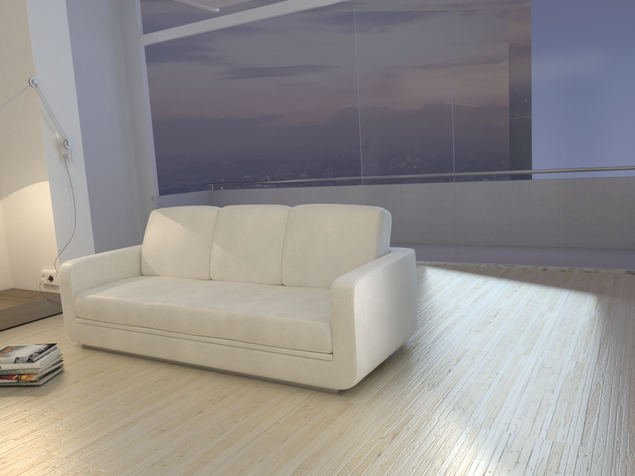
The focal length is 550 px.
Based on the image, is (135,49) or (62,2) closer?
(62,2)

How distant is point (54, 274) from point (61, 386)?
181 centimetres

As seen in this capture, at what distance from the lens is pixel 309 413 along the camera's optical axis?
2.47 m

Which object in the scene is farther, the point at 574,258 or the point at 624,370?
the point at 574,258

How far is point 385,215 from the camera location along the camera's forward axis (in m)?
3.15

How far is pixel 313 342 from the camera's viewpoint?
104 inches

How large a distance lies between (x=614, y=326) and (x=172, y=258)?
2.90 metres

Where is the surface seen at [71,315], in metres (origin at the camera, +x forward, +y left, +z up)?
(3.57, 1.60, -0.50)

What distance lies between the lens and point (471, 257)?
5406 millimetres

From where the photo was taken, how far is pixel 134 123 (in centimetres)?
741

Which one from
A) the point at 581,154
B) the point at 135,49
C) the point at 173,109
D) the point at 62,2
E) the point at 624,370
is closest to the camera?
the point at 624,370

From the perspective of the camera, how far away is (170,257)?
3.82m

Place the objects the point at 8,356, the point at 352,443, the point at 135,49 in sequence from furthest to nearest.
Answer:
the point at 135,49, the point at 8,356, the point at 352,443

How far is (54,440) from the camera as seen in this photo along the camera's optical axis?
92.7 inches

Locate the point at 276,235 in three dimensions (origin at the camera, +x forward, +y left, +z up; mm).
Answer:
(3422, 257, 14)

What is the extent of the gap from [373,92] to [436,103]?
689 mm

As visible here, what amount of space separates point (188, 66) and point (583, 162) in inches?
311

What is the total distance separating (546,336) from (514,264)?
2.01 metres

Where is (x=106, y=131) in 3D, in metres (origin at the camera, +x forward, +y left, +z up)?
(7.13, 2.73, 1.39)

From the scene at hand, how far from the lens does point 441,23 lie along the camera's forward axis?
5.22m

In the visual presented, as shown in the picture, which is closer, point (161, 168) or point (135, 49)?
point (135, 49)

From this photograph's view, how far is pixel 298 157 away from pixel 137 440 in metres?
9.11

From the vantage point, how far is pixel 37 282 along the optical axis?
4.68m
